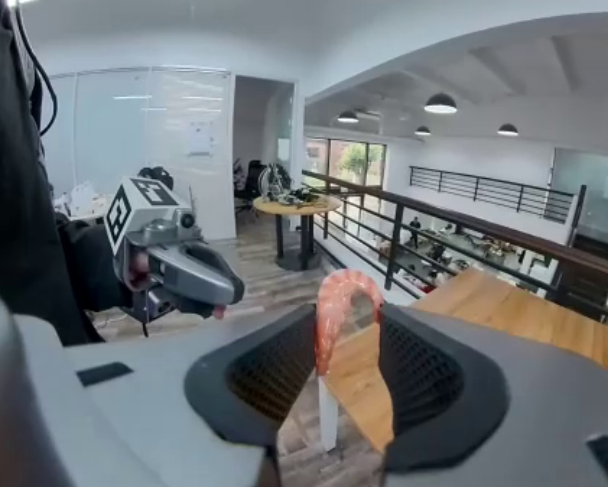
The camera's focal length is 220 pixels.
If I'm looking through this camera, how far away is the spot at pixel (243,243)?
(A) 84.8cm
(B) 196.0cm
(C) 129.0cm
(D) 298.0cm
D
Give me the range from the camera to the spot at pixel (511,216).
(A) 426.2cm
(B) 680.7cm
A
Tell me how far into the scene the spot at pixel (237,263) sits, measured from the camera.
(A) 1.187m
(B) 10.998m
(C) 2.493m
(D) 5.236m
C
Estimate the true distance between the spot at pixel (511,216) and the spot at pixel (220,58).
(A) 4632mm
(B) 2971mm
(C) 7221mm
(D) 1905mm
C
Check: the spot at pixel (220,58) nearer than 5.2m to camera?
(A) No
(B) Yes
B
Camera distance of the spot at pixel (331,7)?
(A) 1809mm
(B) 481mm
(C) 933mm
A
